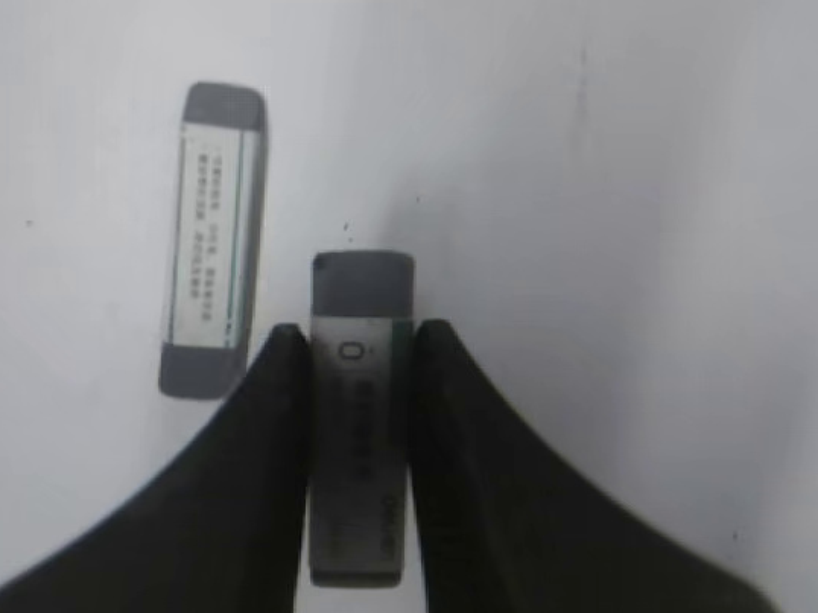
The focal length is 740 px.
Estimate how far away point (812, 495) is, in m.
0.17
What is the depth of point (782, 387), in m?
0.16
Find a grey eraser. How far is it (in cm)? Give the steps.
Location: (361, 416)
Edges: (355, 588), (363, 252)
Apparent size = √((363 - 355)² + (588 - 252)²) = 336 px
Physical size ≈ 4.9 cm
Distance from the camera = focal length · physical size / apparent size = 740 · 4.9 / 336 = 10.8 cm
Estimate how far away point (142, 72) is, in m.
0.14
